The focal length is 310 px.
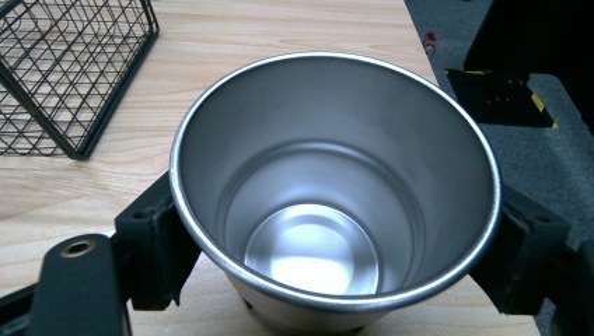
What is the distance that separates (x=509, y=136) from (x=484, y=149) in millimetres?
1247

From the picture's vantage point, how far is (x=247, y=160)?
9.5 centimetres

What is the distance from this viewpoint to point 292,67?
0.086 m

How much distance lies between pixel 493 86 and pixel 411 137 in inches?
51.46

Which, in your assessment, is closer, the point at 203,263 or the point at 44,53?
the point at 203,263

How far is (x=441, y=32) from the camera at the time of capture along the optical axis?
1.511 metres

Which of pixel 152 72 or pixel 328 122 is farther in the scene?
pixel 152 72

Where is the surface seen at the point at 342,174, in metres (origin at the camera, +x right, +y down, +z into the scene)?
(0.016, 0.002, 0.108)

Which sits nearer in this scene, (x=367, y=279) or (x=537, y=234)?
(x=537, y=234)

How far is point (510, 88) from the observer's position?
1.143 meters

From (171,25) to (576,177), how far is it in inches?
49.51

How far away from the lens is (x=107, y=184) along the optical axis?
16.4cm

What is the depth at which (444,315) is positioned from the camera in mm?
130

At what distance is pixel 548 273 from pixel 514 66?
50.38 inches

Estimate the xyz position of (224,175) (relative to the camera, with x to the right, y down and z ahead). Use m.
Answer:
(-0.021, 0.002, 0.088)

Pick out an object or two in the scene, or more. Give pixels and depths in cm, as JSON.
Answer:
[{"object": "steel cup", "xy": [335, 189], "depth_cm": 11.3}, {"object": "basket", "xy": [98, 111], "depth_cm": 19.8}]

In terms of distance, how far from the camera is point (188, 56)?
23.8 centimetres

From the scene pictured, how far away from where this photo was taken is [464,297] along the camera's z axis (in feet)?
0.441
